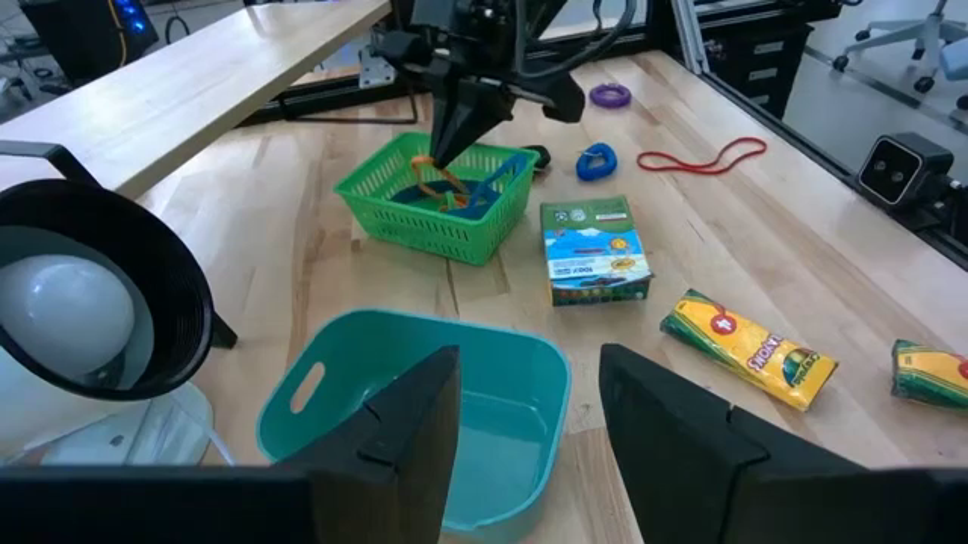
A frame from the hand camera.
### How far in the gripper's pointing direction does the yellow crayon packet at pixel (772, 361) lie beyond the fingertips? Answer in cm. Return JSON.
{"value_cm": 15.8}

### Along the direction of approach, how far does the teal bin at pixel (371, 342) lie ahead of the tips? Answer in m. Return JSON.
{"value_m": 0.180}

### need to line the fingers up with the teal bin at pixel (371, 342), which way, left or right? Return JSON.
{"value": "left"}

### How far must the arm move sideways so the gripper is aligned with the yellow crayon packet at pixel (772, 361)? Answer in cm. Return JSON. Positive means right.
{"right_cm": 15.8}

